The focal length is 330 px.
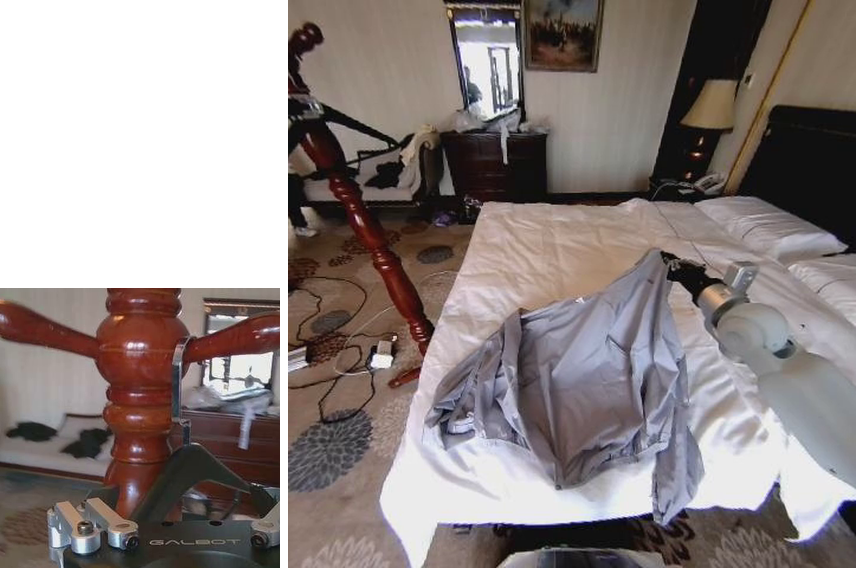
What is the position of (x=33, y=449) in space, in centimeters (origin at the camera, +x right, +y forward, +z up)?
(-99.7, 321.5, -20.3)

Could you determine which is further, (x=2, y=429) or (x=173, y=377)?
(x=2, y=429)

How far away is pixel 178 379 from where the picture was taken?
26.5 centimetres

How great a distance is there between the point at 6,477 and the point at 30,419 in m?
0.715

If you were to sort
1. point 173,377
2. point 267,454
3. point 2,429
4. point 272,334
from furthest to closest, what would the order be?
1. point 2,429
2. point 267,454
3. point 173,377
4. point 272,334

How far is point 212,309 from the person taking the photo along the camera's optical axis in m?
3.061

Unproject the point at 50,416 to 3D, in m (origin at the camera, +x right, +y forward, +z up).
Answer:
(-0.999, 3.800, 0.135)

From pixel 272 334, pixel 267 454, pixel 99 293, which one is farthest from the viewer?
pixel 99 293

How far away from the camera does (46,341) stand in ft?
0.857

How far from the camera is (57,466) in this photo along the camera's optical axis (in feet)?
9.937

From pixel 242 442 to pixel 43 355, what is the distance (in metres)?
2.331

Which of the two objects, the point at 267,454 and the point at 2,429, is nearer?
the point at 267,454

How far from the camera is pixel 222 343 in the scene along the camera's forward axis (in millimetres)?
251

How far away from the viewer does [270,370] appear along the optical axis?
3.056 metres

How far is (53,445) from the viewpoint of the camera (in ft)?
11.034

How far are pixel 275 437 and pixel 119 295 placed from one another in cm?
274.0

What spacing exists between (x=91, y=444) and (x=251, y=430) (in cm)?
146.5

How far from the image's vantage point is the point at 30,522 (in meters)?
2.661

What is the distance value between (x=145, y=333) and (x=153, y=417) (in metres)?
0.070

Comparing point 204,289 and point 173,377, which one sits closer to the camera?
point 173,377

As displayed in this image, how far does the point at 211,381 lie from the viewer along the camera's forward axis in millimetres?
3216

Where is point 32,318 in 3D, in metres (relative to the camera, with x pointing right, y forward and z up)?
(-0.081, 0.251, 0.082)

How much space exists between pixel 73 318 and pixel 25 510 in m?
1.972
